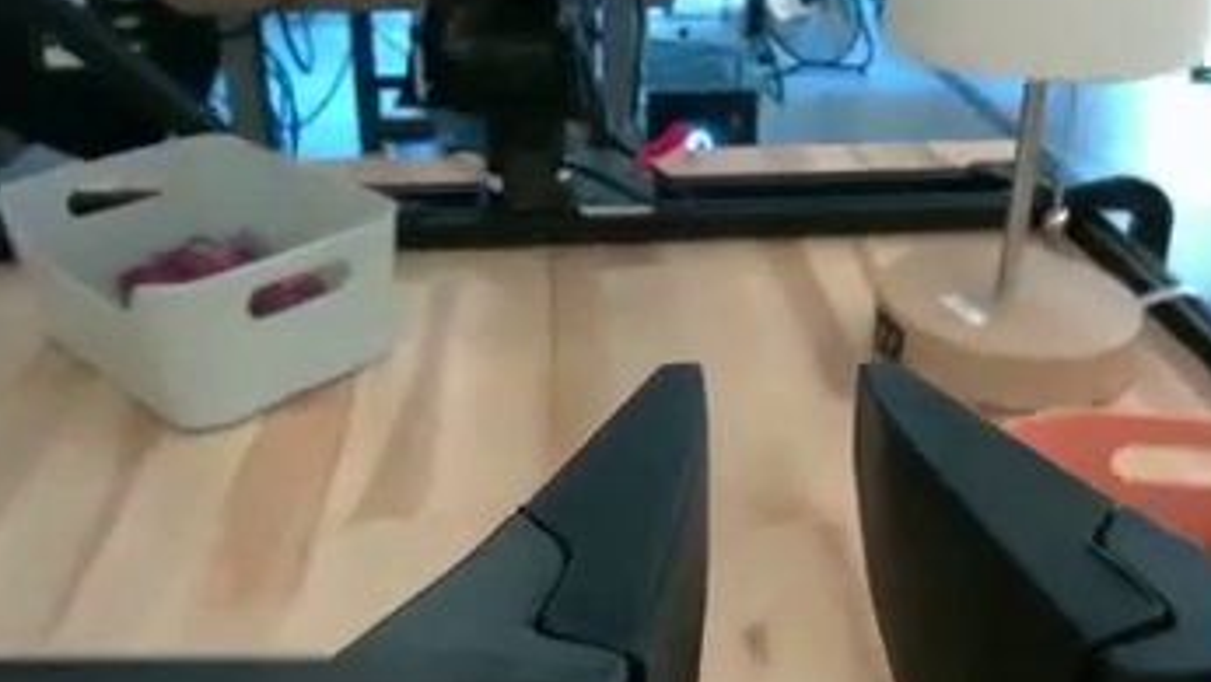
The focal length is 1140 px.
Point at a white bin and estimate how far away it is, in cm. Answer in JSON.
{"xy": [204, 358], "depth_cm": 52.1}
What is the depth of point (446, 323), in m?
0.65
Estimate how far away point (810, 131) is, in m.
3.58
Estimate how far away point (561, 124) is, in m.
0.73
